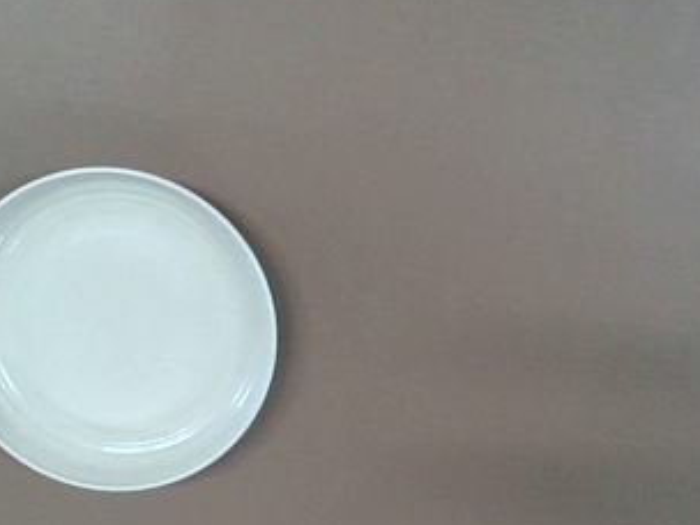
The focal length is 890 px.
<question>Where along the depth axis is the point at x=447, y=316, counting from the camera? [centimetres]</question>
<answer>~55.3 centimetres</answer>
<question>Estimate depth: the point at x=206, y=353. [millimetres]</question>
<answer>~547 millimetres</answer>
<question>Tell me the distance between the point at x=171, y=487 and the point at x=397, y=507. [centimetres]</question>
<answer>~14.8 centimetres</answer>
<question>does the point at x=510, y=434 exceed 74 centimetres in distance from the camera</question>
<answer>no</answer>
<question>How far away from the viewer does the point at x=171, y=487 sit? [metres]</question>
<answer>~0.569 metres</answer>
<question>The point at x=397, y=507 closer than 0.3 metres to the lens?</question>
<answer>no</answer>
